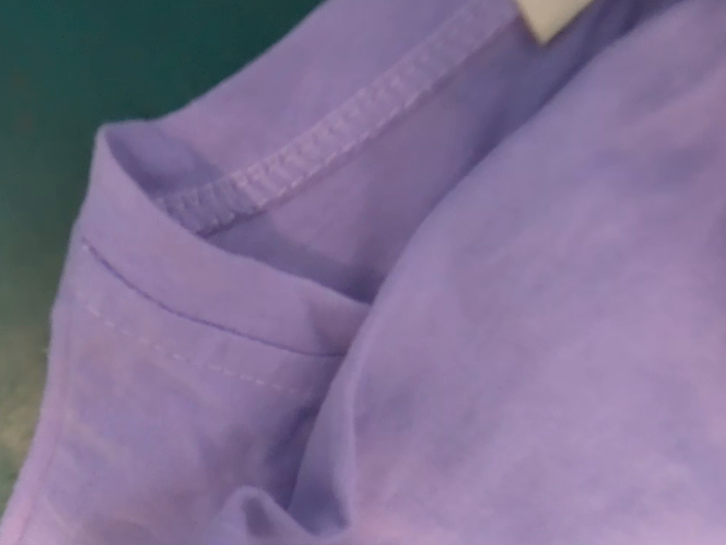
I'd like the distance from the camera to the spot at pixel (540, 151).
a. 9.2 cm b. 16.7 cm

a

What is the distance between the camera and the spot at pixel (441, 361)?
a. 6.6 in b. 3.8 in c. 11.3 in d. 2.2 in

b

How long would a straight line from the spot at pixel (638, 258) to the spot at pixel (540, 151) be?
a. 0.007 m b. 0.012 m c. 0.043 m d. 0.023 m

d

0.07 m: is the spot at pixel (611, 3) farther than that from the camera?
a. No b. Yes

b

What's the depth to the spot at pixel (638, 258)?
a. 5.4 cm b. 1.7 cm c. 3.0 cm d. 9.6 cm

d

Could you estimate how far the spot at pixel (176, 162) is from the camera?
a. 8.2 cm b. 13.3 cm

a

